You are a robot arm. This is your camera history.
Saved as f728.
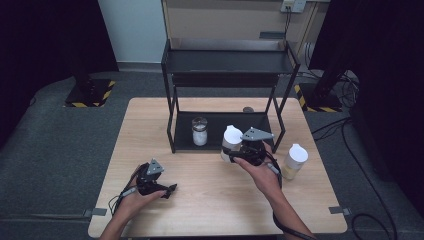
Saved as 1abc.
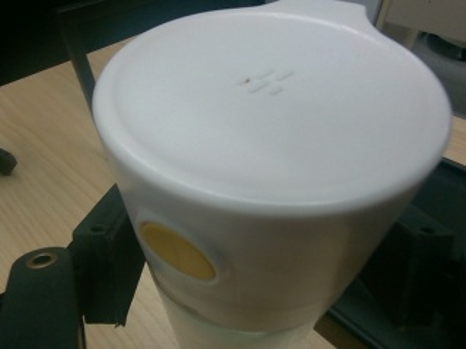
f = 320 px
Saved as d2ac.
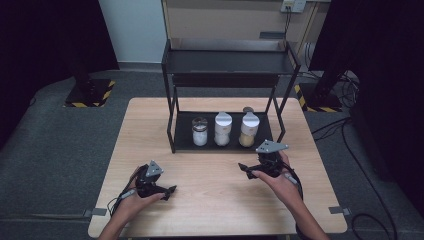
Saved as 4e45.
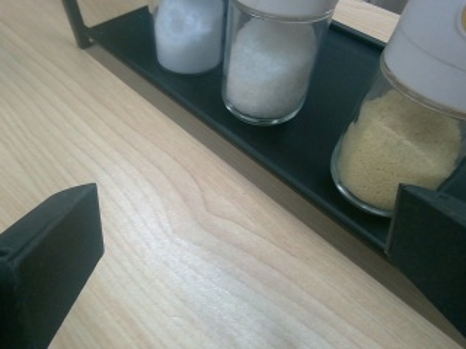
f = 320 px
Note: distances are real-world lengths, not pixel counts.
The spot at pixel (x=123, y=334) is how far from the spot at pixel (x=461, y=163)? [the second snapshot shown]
30.2cm
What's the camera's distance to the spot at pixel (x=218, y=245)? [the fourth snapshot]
15.1cm
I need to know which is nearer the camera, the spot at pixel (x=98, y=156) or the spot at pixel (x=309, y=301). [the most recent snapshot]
The spot at pixel (x=309, y=301)
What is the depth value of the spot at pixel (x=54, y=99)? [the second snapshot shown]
32.0cm
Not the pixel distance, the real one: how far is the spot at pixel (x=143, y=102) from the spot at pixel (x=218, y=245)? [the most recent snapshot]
11.9cm
